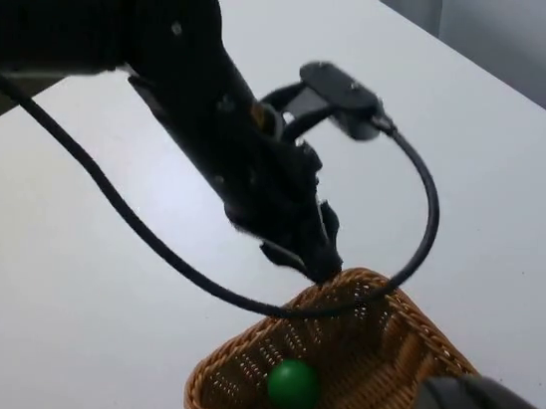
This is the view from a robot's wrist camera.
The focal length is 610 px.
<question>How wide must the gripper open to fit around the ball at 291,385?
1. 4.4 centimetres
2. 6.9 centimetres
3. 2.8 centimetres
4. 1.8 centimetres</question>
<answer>1.</answer>
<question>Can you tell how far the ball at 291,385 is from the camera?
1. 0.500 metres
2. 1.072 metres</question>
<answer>1.</answer>
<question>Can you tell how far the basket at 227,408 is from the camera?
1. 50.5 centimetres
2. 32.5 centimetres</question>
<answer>1.</answer>
